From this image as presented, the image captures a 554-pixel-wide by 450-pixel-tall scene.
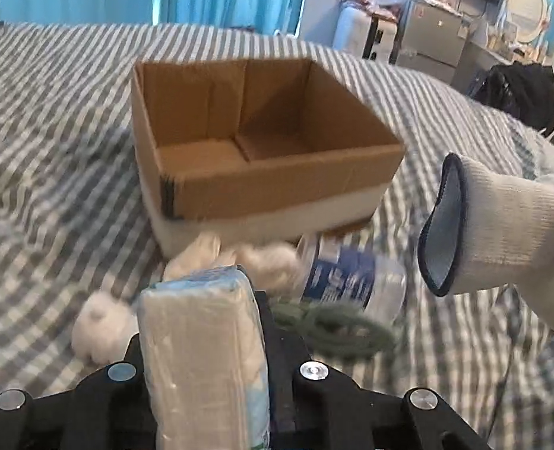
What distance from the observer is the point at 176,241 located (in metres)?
0.265

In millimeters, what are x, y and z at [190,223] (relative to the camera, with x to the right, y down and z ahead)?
(-61, -1, 252)

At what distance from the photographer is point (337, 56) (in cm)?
66.8

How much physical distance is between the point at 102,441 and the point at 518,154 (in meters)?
0.811

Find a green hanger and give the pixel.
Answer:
(323, 319)

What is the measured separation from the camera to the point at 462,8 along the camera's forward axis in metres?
1.857

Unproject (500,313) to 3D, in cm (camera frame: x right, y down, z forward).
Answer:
(23.5, 9.1, 32.1)

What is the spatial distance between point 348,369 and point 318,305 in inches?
2.42

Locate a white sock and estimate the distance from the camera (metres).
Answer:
(519, 242), 0.134 metres

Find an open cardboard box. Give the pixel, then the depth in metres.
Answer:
[264,166], 0.244 metres

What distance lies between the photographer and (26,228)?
0.264 m

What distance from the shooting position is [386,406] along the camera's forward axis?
0.236 ft

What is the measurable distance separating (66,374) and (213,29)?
67.6cm

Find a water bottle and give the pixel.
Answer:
(353, 278)

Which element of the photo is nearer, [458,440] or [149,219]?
[458,440]

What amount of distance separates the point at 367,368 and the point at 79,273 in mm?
240

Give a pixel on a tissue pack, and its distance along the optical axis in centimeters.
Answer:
(200, 391), 5.9 centimeters

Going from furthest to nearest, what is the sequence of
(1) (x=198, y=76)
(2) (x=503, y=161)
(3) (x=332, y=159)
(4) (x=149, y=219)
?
1. (2) (x=503, y=161)
2. (1) (x=198, y=76)
3. (4) (x=149, y=219)
4. (3) (x=332, y=159)

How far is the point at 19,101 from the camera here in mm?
390

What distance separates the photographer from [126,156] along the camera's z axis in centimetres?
37.6

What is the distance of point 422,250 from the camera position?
0.156 metres

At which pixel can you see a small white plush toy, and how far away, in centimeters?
(103, 323), 20.4 centimeters

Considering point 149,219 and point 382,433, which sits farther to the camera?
point 149,219
